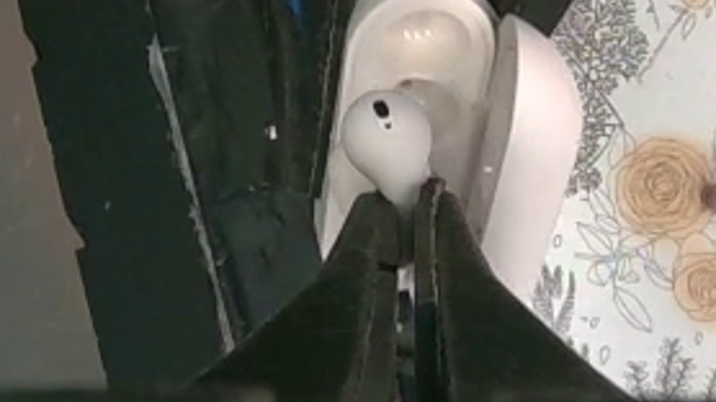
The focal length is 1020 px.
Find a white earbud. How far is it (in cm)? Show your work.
Location: (382, 127)
Edge pixels: (355, 103), (430, 177)
Size in pixels = √((430 − 355)² + (177 − 103)²) = 105 px
Actual size ≈ 1.5 cm
Distance from the camera = focal length × actual size / size in pixels = 1020 × 1.5 / 105 = 14.6 cm
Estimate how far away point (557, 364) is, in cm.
8.4
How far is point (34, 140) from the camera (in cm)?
42.7
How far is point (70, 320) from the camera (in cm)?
42.1
